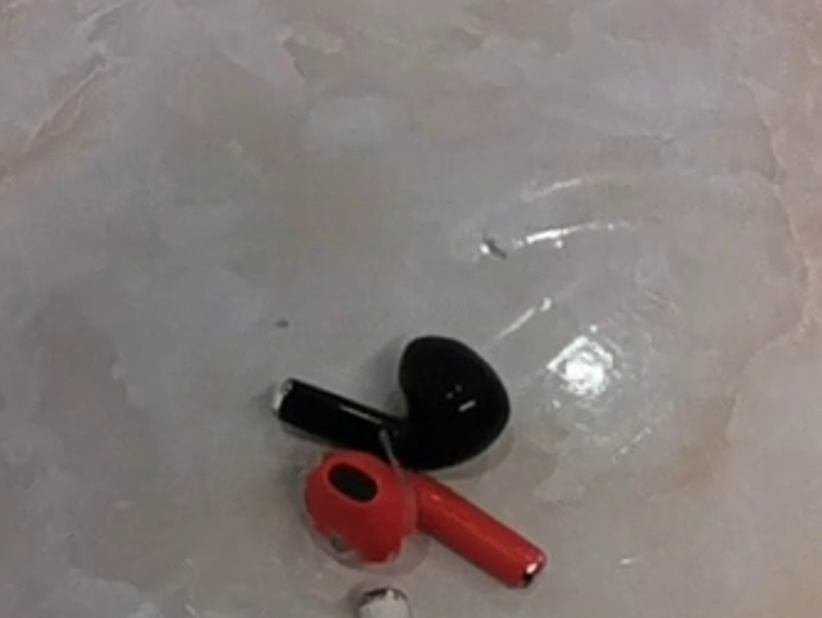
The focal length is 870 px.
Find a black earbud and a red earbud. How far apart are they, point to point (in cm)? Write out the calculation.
Black earbud: pixel (454, 397), depth: about 11.5 cm
Red earbud: pixel (367, 505), depth: about 10.3 cm
Offset in the image plane: about 1.7 cm
Depth offset = 11.5 - 10.3 = 1.2 cm
Straight-line distance = sqrt(offset in the image plane^2 + depth offset^2) = sqrt(1.7^2 + 1.2^2) = 2.1 cm
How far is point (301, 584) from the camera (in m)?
0.113
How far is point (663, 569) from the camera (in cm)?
11.7
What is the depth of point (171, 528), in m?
0.116
